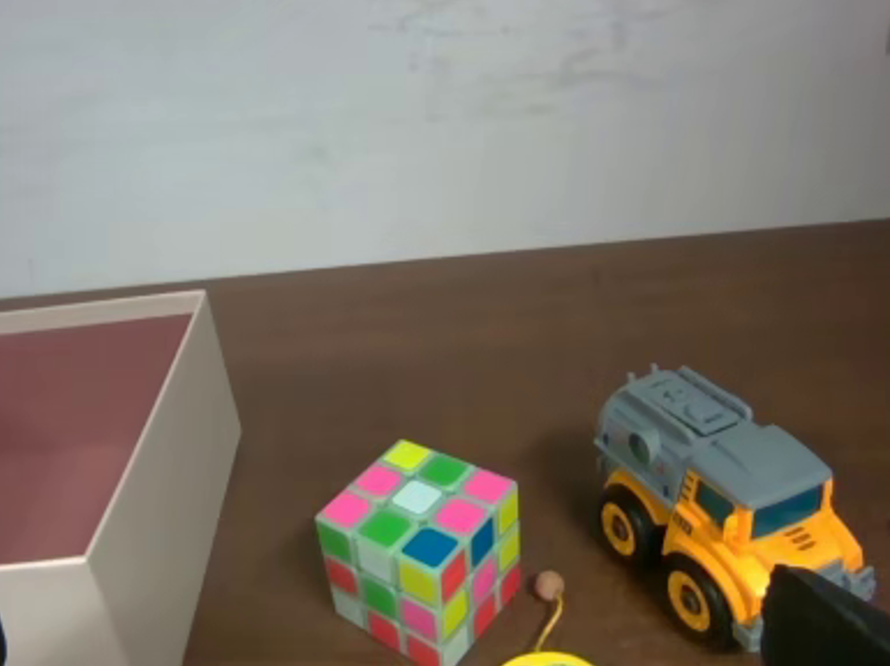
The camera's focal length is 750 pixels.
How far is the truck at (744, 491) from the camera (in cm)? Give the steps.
Physical size ≈ 6.7 cm
Opposite edges: (661, 566), (799, 442)
Size in the image = √((799 − 661)² + (566 − 442)²) = 186 px
Depth = focal length × physical size / size in the image = 750 × 6.7 / 186 = 27.0 cm
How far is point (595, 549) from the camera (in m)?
0.33
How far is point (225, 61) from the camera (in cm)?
55.4
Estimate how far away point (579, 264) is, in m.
0.57
